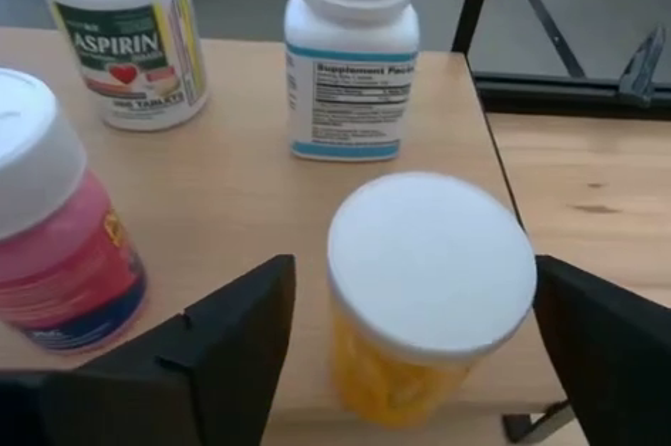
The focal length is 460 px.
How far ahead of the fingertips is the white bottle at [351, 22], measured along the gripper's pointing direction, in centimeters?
7.2 centimeters

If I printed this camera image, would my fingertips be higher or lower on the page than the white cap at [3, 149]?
lower

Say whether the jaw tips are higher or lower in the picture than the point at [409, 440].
higher

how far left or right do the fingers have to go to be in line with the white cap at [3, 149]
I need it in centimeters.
8.4 centimeters to the left

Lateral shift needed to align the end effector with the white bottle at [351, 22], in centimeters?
1.9 centimeters to the left

